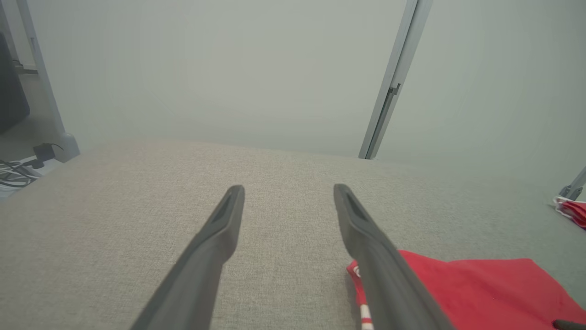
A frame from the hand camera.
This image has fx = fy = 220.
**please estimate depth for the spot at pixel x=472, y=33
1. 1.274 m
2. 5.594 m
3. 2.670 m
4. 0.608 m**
4.

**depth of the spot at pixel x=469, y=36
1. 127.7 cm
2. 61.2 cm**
2.

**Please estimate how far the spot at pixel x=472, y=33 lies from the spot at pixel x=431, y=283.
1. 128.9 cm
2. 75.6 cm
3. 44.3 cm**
2.

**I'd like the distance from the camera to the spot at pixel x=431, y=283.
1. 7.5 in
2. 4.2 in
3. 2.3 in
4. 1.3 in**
1.

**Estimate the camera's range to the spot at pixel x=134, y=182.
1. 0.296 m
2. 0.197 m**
1.

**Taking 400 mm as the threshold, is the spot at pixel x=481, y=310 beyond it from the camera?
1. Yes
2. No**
2.

